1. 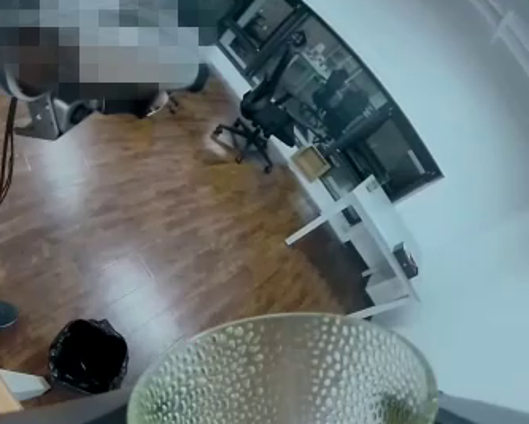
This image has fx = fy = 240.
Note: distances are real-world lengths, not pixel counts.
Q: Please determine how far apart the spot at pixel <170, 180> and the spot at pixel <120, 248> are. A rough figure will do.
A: 0.6 m.
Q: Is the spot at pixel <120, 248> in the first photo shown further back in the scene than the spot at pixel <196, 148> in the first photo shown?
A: Nope.
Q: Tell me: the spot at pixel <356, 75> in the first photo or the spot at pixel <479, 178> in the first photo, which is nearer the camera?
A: The spot at pixel <479, 178> in the first photo.
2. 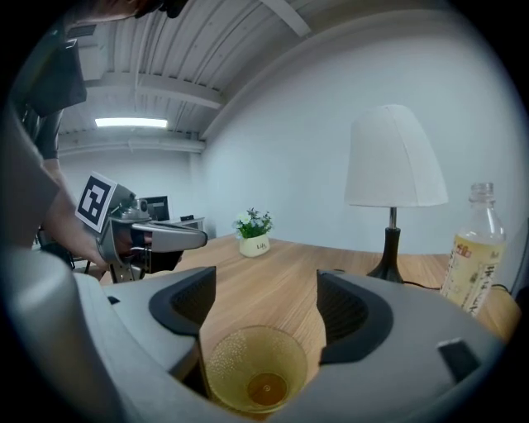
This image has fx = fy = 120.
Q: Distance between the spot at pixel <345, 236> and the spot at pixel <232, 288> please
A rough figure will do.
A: 0.9 m.
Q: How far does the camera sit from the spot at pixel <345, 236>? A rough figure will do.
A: 0.8 m.
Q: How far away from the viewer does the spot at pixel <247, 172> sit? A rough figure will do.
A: 1.5 m.
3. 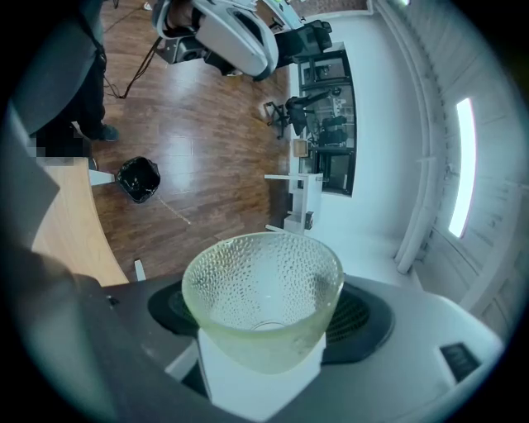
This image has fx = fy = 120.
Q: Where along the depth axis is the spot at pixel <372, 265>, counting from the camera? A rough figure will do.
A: 1.3 m.
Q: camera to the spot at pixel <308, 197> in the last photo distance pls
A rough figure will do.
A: 1.6 m.
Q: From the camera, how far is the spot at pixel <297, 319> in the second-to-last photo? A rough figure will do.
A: 0.2 m.
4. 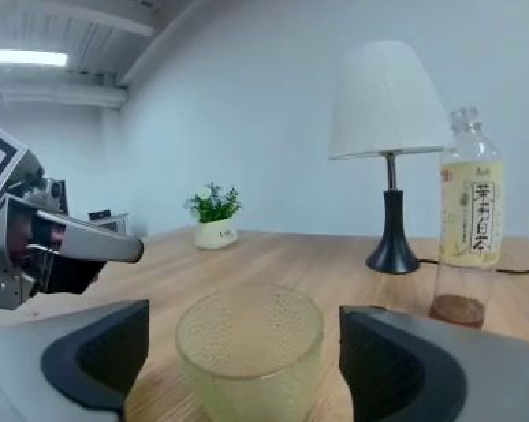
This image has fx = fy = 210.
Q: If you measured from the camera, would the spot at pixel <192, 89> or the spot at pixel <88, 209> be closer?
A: The spot at pixel <192, 89>.
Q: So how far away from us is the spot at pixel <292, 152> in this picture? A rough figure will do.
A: 1.1 m.
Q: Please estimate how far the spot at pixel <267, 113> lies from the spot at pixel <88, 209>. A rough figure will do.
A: 2.9 m.
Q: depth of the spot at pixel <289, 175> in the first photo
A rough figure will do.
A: 2.7 m.
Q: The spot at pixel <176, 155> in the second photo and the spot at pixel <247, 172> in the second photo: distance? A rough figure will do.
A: 2.4 m.
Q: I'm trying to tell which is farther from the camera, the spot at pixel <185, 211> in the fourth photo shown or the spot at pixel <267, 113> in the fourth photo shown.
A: The spot at pixel <185, 211> in the fourth photo shown.
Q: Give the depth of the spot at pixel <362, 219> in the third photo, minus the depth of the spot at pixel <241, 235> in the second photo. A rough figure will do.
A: 1.5 m.
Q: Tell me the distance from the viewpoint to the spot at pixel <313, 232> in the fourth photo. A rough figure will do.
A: 1.1 m.
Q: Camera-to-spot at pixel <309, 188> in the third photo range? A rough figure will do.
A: 1.5 m.
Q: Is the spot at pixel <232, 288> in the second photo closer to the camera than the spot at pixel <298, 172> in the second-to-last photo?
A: Yep.
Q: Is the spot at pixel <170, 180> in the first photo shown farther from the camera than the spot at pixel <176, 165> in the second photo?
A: Nope.
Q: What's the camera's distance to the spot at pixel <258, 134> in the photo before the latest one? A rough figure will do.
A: 1.7 m.
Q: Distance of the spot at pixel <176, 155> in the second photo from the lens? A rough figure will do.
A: 2.6 m.
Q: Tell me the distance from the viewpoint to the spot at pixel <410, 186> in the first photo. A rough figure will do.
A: 2.3 m.
